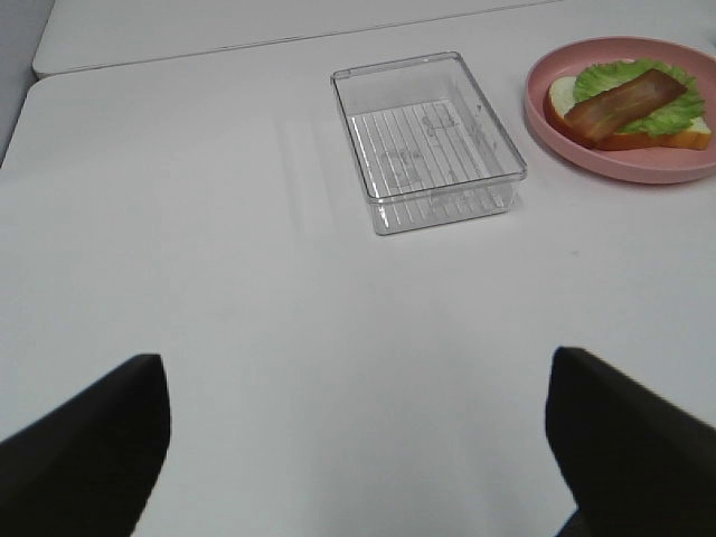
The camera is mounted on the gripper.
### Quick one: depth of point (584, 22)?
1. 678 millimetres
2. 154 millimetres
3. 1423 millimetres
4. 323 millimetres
1.

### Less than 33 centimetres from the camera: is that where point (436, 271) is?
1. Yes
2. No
2.

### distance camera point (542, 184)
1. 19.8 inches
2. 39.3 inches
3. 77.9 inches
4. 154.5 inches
1.

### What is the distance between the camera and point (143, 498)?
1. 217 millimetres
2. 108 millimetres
2.

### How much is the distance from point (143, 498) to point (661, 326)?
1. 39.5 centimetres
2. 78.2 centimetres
1.

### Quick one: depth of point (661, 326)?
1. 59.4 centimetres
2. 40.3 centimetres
2.

